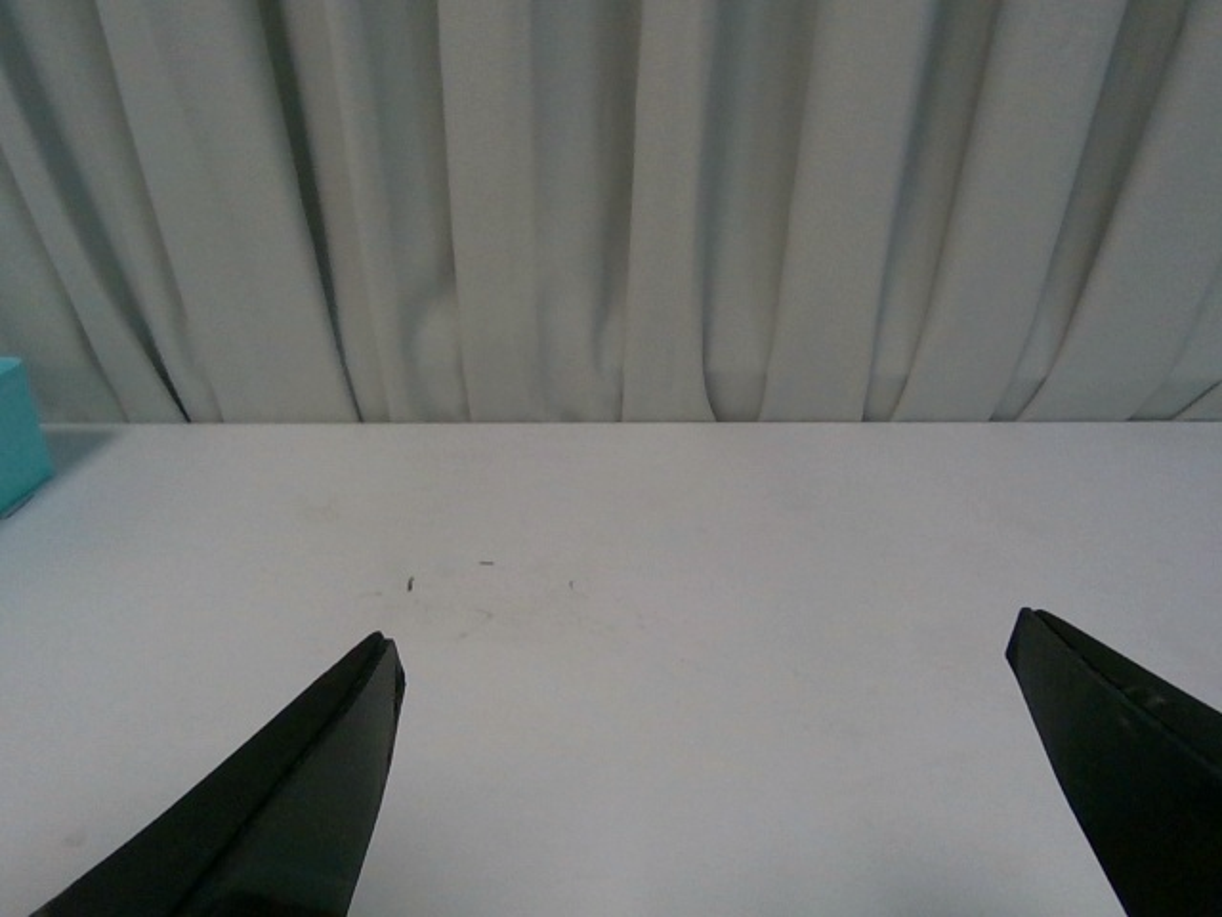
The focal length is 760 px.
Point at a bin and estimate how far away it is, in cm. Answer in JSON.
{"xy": [16, 430], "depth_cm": 57.4}
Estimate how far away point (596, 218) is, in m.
0.58
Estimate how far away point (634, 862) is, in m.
0.35
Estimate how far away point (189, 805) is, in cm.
6.8
